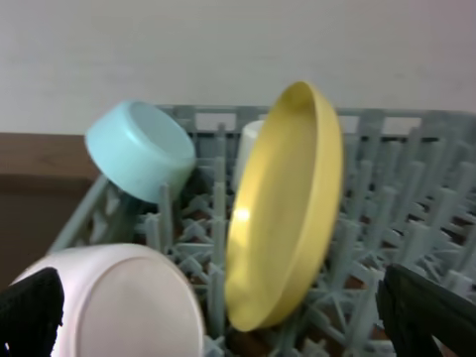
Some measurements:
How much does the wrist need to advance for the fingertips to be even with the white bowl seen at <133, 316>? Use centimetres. 4.6 cm
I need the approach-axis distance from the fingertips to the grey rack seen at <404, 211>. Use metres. 0.258 m
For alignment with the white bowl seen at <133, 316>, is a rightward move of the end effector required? no
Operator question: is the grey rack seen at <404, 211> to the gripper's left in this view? no
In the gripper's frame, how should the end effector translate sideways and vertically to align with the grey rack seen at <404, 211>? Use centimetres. right: 22.2 cm / down: 12.3 cm
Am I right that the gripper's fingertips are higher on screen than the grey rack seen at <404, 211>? no
